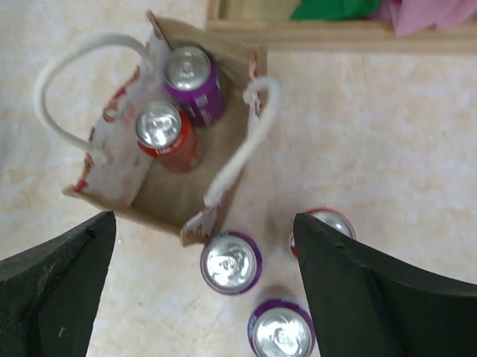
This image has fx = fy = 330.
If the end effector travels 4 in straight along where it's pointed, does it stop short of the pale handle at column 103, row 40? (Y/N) Y.
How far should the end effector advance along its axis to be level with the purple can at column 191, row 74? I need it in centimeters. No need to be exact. Approximately 25 cm.
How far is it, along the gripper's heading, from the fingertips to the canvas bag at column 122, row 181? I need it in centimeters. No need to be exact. Approximately 18 cm.
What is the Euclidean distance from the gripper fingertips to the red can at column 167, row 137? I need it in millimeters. Approximately 229 mm.
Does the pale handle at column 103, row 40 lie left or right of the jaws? Left.
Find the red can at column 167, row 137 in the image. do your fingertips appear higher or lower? Lower.
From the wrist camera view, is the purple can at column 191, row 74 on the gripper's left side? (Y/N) Y.
